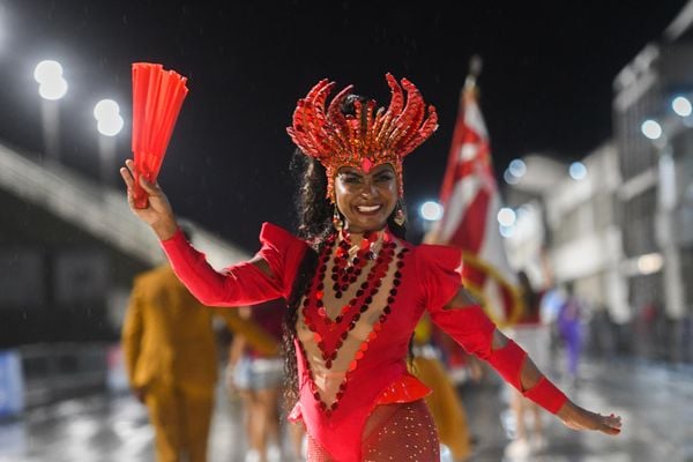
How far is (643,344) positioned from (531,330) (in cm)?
2217

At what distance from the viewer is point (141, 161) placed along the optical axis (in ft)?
11.8

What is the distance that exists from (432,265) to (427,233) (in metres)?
6.90

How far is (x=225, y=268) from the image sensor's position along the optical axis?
3982 millimetres

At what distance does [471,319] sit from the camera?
13.1 feet

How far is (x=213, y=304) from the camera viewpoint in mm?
3926

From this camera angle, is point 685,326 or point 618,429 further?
point 685,326

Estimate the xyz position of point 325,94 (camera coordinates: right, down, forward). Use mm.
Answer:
(-78, -498, 4113)

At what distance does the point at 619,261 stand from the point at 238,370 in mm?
55632

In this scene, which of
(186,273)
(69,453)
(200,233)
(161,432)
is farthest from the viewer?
(200,233)

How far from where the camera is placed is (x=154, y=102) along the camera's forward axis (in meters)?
3.53

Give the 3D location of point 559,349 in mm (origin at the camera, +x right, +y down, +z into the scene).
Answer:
(6546, 3637, 34750)

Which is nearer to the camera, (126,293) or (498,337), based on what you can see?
(498,337)

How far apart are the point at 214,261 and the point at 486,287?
33.8 metres

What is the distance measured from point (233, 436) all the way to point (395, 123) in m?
11.3

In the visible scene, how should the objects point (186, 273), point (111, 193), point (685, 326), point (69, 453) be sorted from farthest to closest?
1. point (111, 193)
2. point (685, 326)
3. point (69, 453)
4. point (186, 273)

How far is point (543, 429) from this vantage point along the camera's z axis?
14.1 metres

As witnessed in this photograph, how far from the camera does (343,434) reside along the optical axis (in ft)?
12.5

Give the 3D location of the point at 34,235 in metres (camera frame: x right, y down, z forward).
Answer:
(-8.61, 0.11, 31.19)

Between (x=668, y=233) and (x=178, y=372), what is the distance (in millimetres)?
42207

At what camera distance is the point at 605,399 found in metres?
18.9

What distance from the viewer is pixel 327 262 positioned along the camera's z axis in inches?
161
